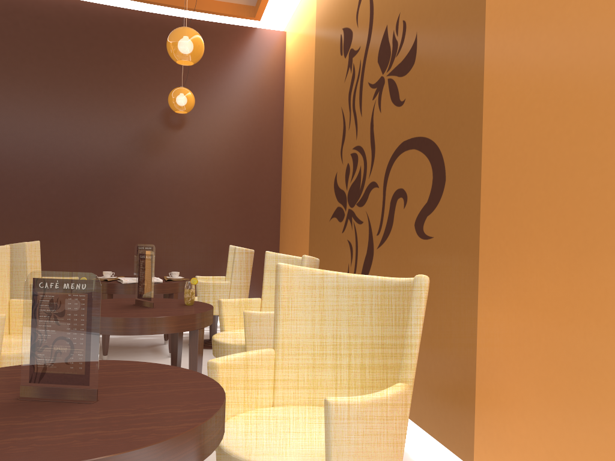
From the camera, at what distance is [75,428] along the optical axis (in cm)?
119

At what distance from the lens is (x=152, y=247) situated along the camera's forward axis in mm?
5069

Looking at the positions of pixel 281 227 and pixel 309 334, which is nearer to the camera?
pixel 309 334

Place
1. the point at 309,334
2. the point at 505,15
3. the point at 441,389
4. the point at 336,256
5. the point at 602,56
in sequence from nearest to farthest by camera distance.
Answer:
the point at 602,56
the point at 309,334
the point at 505,15
the point at 441,389
the point at 336,256

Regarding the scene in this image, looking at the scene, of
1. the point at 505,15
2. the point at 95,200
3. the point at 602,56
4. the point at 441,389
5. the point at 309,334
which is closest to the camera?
the point at 602,56

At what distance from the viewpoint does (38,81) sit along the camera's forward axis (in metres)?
6.00

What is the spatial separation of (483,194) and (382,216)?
118 cm

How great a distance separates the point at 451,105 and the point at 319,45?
292cm

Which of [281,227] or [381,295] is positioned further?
[281,227]

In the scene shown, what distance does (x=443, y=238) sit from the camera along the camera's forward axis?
9.01ft

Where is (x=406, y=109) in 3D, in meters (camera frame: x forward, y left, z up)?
(3.23, -0.60, 0.73)

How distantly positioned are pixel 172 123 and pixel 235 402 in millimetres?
5162

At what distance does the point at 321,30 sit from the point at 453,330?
363 cm

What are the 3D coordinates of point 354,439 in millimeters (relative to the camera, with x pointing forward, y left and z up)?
(1492, -132, -587)

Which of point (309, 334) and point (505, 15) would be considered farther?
point (505, 15)

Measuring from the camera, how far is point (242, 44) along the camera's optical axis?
6787mm

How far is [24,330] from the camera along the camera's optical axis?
1406 millimetres

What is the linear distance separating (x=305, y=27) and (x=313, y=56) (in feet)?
1.93

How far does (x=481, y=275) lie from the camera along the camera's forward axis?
2.40 m

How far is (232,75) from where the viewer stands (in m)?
6.75

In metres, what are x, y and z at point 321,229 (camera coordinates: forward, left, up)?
(5.01, -0.13, 0.01)

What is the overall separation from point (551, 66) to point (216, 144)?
5.15 meters

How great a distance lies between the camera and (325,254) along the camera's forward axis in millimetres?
4824
